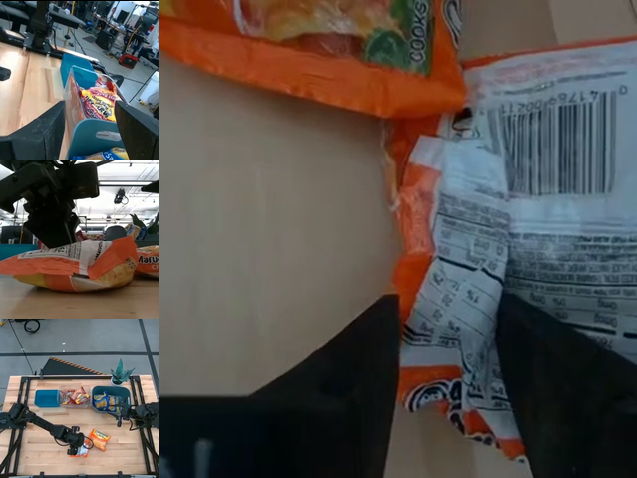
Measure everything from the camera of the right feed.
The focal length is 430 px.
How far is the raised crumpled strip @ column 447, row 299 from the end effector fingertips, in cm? 1.5 centimeters
